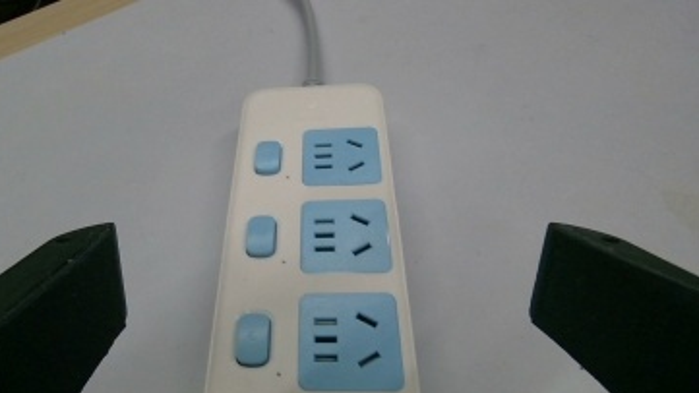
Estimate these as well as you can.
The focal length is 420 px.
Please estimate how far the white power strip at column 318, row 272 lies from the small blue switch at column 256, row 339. About 3.4 centimetres.
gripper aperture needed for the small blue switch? About 1.2 centimetres.
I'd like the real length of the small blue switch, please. About 1.8 centimetres.
